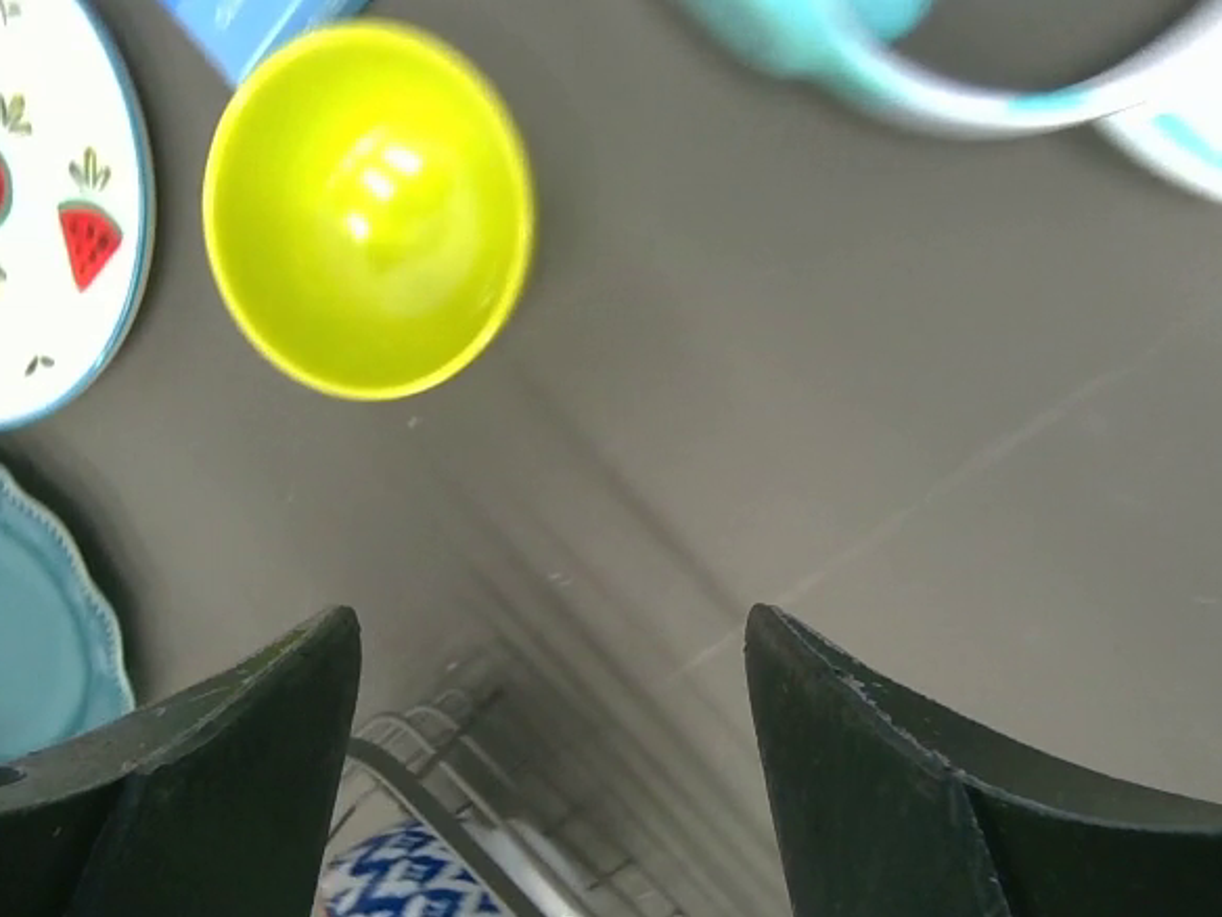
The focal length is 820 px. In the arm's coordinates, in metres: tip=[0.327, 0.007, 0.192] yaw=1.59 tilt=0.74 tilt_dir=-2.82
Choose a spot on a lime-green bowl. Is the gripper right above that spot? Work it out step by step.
Lime-green bowl: pixel (371, 214)
Where the gripper would land: (674, 490)
Offset right in the picture ≈ -0.107 m
Offset up in the picture ≈ 0.099 m
Picture right, in the arm's axes = (cos(yaw), sin(yaw)) = (cos(1.59), sin(1.59)) = (-0.019, 1.000)
Picture up, in the arm's axes = (-sin(yaw), cos(yaw)) = (-1.000, -0.019)
Move = offset right * picture right + offset up * picture up = -0.107 * (-0.019, 1.000) + 0.099 * (-1.000, -0.019) = (-0.097, -0.109) m
New position = tip + move = (0.327, 0.007) + (-0.097, -0.109) = (0.230, -0.102) m
Length of the move = sqrt((-0.097)^2 + (-0.109)^2) = 0.146 m
Lined up (within 0.02 m)? 0.146 >= 0.02, so no
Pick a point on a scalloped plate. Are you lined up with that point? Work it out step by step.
Scalloped plate: pixel (13, 643)
Where the gripper would land: (674, 490)
Offset right in the picture ≈ -0.320 m
Offset up in the picture ≈ -0.090 m
Picture right, in the arm's axes = (cos(yaw), sin(yaw)) = (cos(1.59), sin(1.59)) = (-0.019, 1.000)
Picture up, in the arm's axes = (-sin(yaw), cos(yaw)) = (-1.000, -0.019)
Move = offset right * picture right + offset up * picture up = -0.320 * (-0.019, 1.000) + (-0.090) * (-1.000, -0.019) = (0.096, -0.318) m
New position = tip + move = (0.327, 0.007) + (0.096, -0.318) = (0.423, -0.311) m
Length of the move = sqrt(0.096^2 + (-0.318)^2) = 0.332 m
Lined up (within 0.02 m)? 0.332 >= 0.02, so no
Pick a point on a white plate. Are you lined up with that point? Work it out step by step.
White plate: pixel (26, 155)
Where the gripper would land: (674, 490)
Offset right in the picture ≈ -0.271 m
Offset up in the picture ≈ 0.130 m
Picture right, in the arm's axes = (cos(yaw), sin(yaw)) = (cos(1.59), sin(1.59)) = (-0.019, 1.000)
Picture up, in the arm's axes = (-sin(yaw), cos(yaw)) = (-1.000, -0.019)
Move = offset right * picture right + offset up * picture up = -0.271 * (-0.019, 1.000) + 0.130 * (-1.000, -0.019) = (-0.125, -0.273) m
New position = tip + move = (0.327, 0.007) + (-0.125, -0.273) = (0.202, -0.266) m
Length of the move = sqrt((-0.125)^2 + (-0.273)^2) = 0.300 m
Lined up (within 0.02 m)? 0.300 >= 0.02, so no
